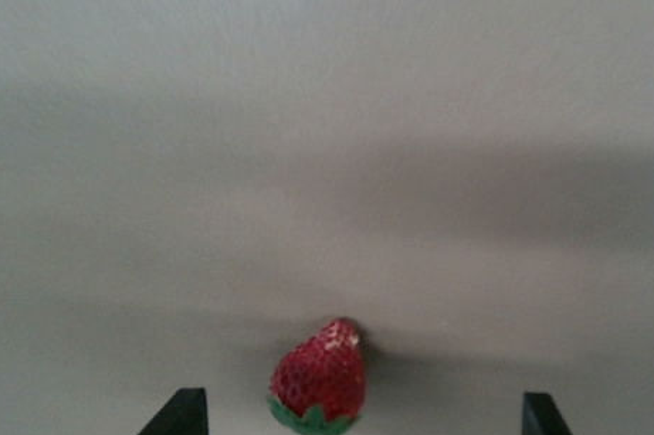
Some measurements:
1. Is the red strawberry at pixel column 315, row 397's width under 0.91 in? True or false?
false
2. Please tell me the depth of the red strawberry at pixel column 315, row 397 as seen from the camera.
Maybe 6.9 in.
